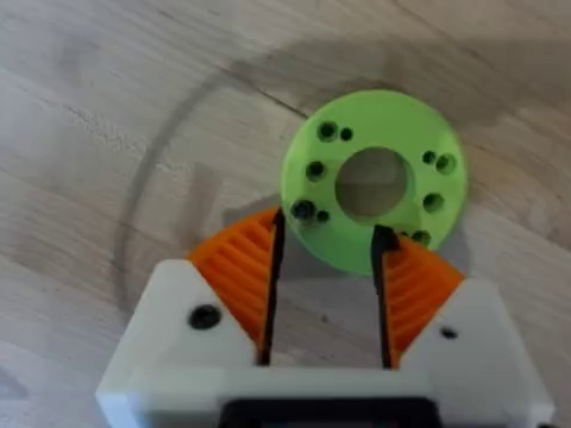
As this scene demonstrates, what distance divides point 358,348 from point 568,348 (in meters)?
0.119

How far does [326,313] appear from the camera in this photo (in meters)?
0.237

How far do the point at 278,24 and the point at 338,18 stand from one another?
2.8 cm

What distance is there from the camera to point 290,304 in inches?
9.34

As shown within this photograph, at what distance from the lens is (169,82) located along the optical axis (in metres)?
0.213

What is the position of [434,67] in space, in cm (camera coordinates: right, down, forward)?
(7.2, -7.1, 20.4)

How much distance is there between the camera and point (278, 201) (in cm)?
22.4

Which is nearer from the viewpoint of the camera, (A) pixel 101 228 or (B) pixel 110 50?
(B) pixel 110 50

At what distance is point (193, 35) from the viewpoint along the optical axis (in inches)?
8.17

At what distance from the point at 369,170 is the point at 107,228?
0.451 feet

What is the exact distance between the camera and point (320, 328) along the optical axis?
24.0cm

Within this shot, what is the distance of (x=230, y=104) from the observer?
21.4 centimetres

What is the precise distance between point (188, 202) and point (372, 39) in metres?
0.121

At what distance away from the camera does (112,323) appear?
0.245m

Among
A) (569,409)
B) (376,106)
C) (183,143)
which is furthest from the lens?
(569,409)

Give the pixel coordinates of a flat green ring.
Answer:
(374, 180)

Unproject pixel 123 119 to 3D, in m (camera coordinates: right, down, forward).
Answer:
(-0.079, -0.046, 0.219)

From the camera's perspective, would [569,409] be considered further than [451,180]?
Yes
